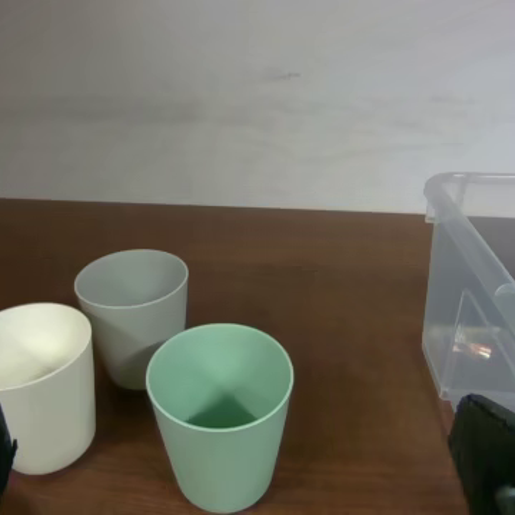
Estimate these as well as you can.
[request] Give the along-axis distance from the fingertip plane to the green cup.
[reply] 15.5 centimetres
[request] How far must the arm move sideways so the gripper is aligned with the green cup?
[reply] Left: 0.9 centimetres
